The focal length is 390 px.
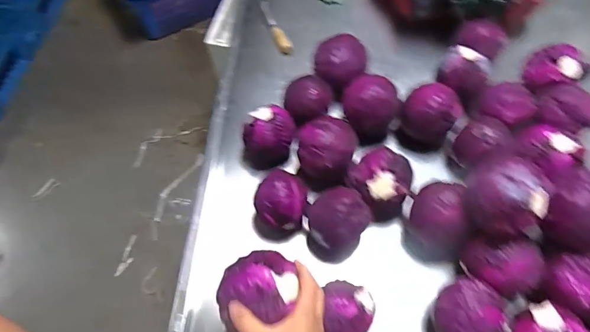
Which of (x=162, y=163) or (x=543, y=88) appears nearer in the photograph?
(x=543, y=88)

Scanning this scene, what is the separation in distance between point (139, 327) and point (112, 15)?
5.475 feet

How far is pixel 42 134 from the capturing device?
68.66 inches

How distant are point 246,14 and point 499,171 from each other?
78.9cm

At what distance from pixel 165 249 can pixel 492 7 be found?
1215 millimetres

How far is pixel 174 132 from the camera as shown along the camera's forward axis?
174.7 centimetres

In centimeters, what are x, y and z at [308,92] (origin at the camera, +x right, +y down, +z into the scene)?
(2.5, -13.5, 71.2)

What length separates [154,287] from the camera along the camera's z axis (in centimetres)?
129.9

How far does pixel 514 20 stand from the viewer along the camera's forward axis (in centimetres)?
84.4

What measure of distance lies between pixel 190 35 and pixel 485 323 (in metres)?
1.953

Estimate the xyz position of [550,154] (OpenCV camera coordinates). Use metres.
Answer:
(0.406, -0.018, 0.616)

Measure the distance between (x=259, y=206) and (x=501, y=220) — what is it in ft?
1.140

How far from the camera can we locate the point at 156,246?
4.545 ft

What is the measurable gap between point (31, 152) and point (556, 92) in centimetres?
191.4

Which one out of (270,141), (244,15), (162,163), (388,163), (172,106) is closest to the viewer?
(388,163)

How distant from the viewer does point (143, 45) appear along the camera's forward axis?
2095 mm

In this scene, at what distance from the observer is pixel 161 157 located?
1.597 metres

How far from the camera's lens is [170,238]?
1392mm

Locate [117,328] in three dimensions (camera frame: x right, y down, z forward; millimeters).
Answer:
(-554, 509, 1213)

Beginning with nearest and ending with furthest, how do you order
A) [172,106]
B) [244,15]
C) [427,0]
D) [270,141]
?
[270,141], [427,0], [244,15], [172,106]

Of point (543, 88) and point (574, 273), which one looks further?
point (543, 88)

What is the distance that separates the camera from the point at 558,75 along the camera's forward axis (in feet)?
2.299

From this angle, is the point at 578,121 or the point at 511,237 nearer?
the point at 511,237
